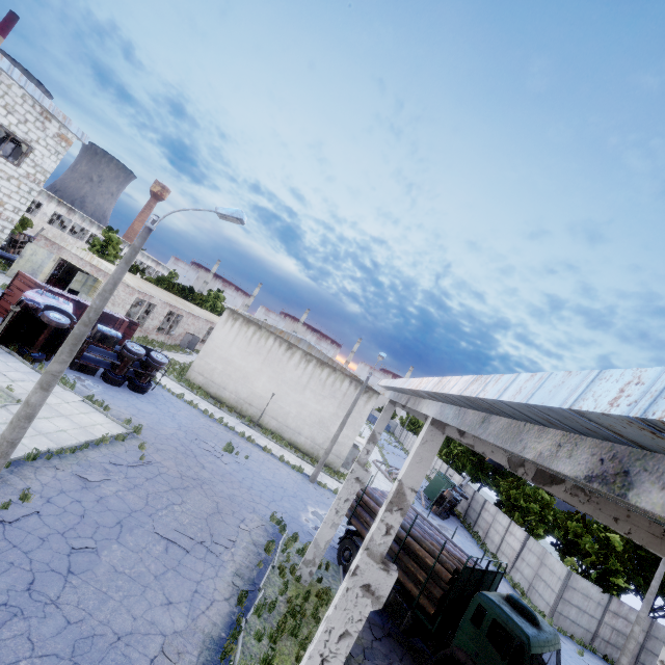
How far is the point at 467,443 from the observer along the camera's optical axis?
6.48 metres

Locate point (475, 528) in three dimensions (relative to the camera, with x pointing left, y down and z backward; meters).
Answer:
(-15.52, 21.28, -36.12)

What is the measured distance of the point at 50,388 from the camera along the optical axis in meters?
9.39

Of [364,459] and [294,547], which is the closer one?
[364,459]

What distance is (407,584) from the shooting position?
12.5 m

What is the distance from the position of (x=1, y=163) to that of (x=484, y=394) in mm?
19043

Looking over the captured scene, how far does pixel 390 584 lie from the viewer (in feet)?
20.3

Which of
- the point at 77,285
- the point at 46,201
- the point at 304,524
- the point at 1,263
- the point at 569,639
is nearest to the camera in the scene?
the point at 304,524

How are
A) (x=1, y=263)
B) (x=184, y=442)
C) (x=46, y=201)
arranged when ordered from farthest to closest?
(x=46, y=201), (x=1, y=263), (x=184, y=442)

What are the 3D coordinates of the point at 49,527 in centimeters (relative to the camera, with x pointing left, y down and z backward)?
(780, 537, -916)

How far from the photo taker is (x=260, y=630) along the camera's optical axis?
9375 millimetres

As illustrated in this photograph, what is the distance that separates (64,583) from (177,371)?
2536 cm

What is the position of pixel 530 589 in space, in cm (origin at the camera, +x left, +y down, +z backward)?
(-1507, 1958, -2531)

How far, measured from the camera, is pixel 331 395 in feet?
98.2

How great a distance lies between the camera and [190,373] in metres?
30.8

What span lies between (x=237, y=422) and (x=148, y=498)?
49.6ft

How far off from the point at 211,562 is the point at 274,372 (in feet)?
64.8

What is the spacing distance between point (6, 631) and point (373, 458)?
42451 millimetres

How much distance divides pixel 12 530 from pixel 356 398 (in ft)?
61.3

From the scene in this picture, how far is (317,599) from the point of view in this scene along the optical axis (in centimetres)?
1231

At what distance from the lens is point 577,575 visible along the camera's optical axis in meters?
23.0

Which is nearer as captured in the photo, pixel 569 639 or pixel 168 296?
pixel 569 639

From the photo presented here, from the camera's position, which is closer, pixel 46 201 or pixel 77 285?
pixel 77 285
